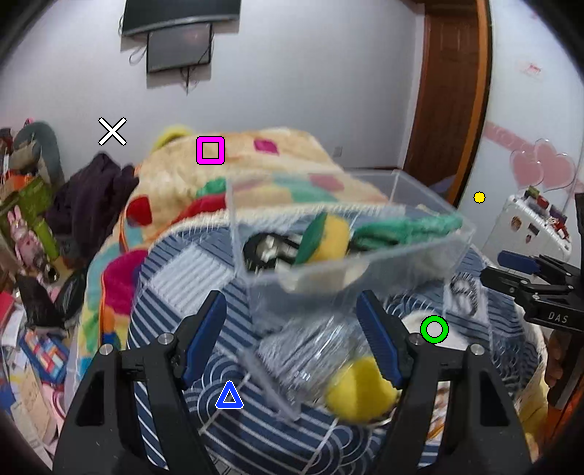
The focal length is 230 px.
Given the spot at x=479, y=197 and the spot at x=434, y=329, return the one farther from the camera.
The spot at x=479, y=197

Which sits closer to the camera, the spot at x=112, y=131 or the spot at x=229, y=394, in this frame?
The spot at x=229, y=394

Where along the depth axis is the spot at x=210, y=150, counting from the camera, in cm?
65.5 centimeters

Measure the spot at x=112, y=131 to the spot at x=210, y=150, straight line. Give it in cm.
101.9 centimeters

